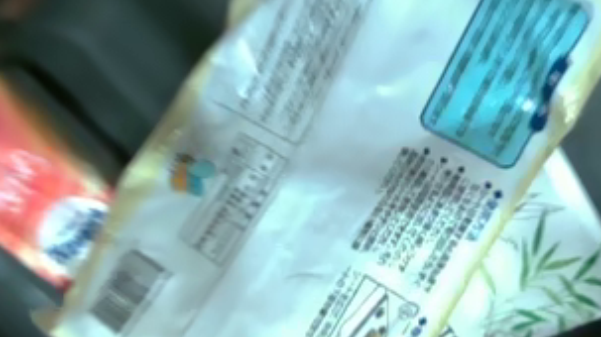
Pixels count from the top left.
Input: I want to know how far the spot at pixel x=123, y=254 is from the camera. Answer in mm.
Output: 226 mm
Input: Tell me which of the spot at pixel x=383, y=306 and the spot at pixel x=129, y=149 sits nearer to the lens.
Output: the spot at pixel x=383, y=306
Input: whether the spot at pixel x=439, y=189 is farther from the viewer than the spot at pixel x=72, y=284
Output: no
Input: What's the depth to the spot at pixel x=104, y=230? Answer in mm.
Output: 232 mm
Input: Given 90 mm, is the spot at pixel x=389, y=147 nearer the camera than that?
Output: no
